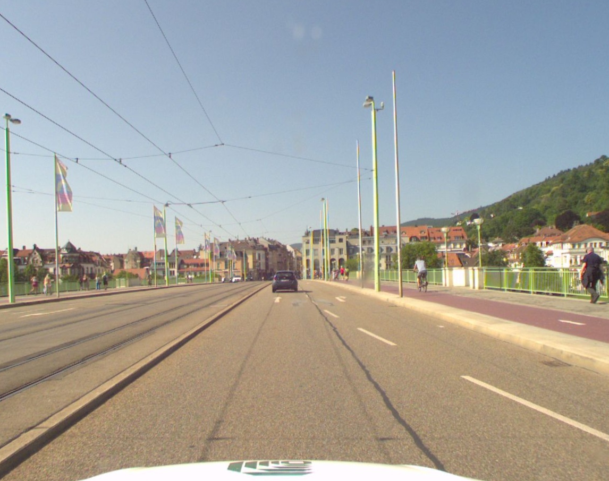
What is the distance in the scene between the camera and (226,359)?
8.62 metres

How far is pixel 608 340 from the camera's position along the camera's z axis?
358 inches

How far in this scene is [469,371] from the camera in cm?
765

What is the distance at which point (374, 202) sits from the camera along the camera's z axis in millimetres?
29254

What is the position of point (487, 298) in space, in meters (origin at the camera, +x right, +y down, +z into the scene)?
(6.62, 2.15, 19.54)

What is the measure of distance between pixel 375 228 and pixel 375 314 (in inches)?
499

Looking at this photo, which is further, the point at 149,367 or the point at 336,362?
the point at 336,362

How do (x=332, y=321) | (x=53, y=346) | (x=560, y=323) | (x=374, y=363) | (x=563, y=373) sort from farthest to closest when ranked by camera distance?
1. (x=332, y=321)
2. (x=560, y=323)
3. (x=53, y=346)
4. (x=374, y=363)
5. (x=563, y=373)

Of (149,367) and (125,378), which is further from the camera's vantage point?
(149,367)

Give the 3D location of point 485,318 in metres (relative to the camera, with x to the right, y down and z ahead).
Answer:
(4.46, 1.94, 13.26)

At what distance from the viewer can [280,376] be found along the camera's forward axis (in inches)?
284

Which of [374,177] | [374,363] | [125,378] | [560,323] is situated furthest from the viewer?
[374,177]

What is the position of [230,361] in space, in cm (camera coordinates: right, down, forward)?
(-126, 198, 837)

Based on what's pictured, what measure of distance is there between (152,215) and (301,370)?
56754 mm

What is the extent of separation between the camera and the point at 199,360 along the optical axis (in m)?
8.45

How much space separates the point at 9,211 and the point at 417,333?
2584 cm

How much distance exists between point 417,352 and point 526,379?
2455 millimetres

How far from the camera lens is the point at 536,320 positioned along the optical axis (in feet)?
40.2

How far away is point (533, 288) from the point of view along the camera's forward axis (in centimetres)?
2114

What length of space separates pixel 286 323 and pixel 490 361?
22.8 ft

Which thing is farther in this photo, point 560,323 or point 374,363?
point 560,323

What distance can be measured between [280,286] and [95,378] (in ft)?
88.6

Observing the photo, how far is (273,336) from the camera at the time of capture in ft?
37.3
